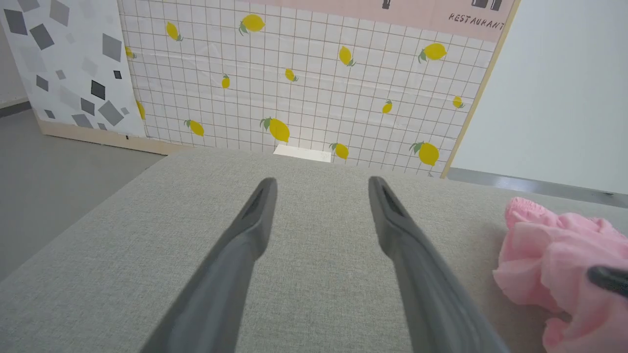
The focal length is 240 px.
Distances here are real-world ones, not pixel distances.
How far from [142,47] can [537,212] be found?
1.135 metres

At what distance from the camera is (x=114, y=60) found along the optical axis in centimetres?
85.5

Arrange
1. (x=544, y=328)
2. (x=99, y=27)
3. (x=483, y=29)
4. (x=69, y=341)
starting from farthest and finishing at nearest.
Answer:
(x=99, y=27)
(x=483, y=29)
(x=544, y=328)
(x=69, y=341)

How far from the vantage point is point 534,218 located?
253 millimetres

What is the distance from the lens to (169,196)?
31.6 cm

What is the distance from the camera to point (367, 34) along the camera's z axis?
0.752 meters

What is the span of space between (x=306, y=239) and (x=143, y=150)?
1105 millimetres

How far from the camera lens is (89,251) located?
23.4 centimetres

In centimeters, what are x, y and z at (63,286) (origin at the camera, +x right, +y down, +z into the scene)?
(-22.2, 10.7, 19.9)

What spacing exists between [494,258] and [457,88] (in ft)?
2.324

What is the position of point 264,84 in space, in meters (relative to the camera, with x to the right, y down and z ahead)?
(-0.173, -0.298, 0.858)

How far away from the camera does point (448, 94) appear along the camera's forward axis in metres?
0.813

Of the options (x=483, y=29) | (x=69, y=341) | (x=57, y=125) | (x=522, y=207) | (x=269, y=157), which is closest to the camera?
(x=69, y=341)

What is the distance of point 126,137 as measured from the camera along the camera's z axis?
1034 mm

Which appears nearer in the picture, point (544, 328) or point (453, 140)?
point (544, 328)

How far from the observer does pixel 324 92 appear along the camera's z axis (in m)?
0.853

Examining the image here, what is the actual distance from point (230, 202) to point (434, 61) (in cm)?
78.8

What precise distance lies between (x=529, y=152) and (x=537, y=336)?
1.182 metres

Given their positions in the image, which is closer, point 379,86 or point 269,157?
point 269,157

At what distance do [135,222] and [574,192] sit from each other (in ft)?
5.688

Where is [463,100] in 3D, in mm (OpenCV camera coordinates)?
(523, -231, 817)

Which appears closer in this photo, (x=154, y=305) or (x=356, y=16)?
(x=154, y=305)

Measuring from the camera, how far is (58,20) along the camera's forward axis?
79.9 centimetres
